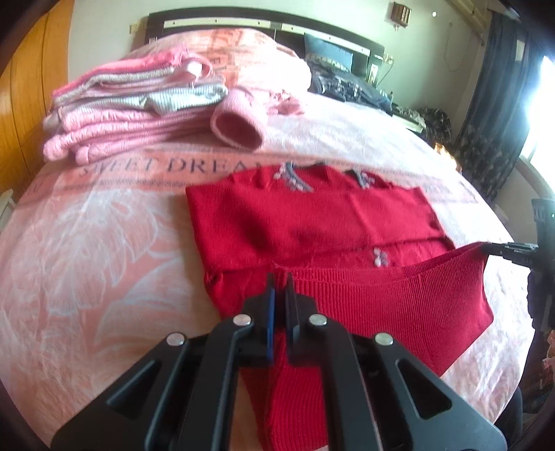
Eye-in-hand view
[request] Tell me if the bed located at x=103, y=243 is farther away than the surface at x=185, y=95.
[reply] Nope.
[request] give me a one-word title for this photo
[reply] laundry
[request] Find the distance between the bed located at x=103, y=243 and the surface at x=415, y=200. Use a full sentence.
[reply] The straight-line distance between the bed located at x=103, y=243 and the surface at x=415, y=200 is 0.557 metres.
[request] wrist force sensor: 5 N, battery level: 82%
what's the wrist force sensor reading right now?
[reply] the wrist force sensor reads 5 N.
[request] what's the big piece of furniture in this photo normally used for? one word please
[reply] sleeping
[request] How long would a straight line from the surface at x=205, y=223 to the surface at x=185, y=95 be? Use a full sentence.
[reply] As the crow flies, the surface at x=205, y=223 to the surface at x=185, y=95 is 0.301 metres.
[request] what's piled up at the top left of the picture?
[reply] folded pink and grey fabric
